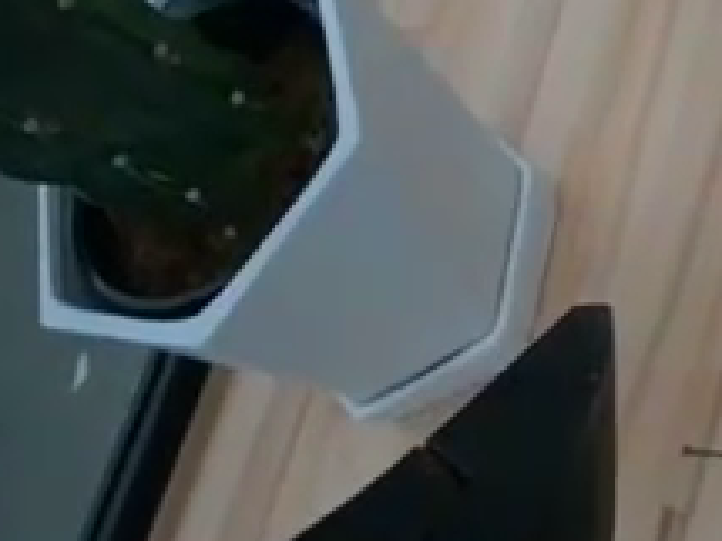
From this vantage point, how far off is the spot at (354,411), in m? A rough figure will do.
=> Somewhere near 0.44 m.
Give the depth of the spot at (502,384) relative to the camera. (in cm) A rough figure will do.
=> It's about 9 cm away.
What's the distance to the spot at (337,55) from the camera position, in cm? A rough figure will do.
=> 33 cm from the camera.
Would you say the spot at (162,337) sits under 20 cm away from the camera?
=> no
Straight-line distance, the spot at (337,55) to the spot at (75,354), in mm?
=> It's about 1752 mm.
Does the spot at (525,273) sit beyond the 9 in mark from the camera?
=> yes
